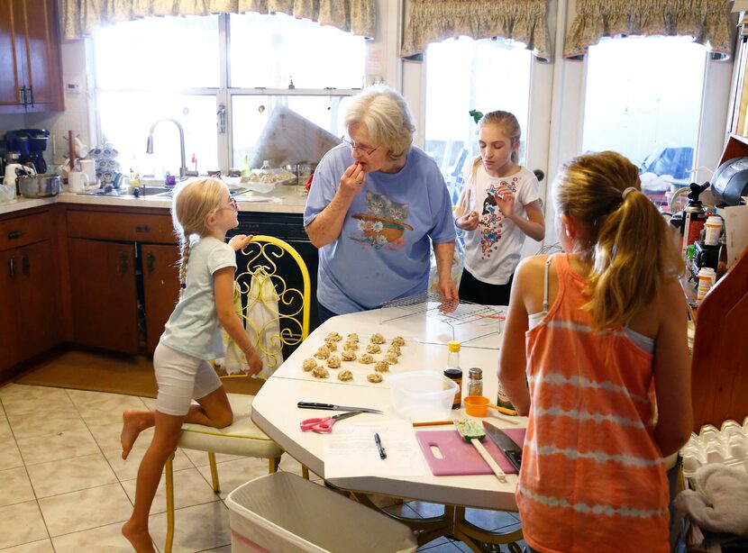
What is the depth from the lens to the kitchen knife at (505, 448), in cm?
146.4
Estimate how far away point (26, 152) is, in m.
4.141
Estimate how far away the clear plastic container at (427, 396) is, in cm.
163.5
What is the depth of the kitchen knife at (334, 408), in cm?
164.4
